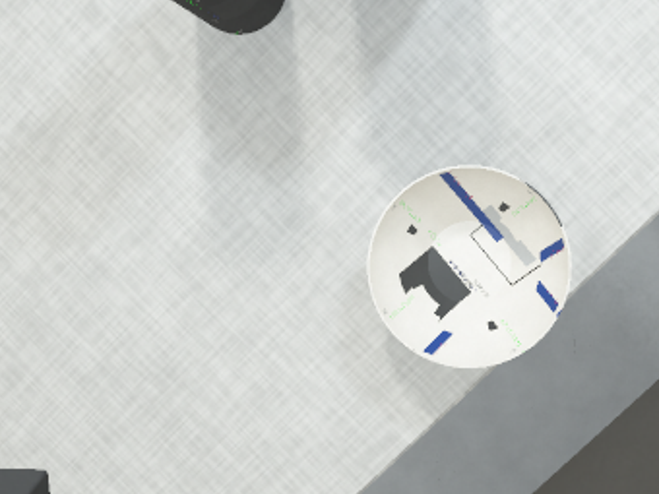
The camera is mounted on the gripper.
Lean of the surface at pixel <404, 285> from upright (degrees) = 41
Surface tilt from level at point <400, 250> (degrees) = 49
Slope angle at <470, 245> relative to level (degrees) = 0
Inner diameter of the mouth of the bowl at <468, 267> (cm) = 10
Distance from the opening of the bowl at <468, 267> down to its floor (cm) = 3
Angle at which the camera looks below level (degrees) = 79
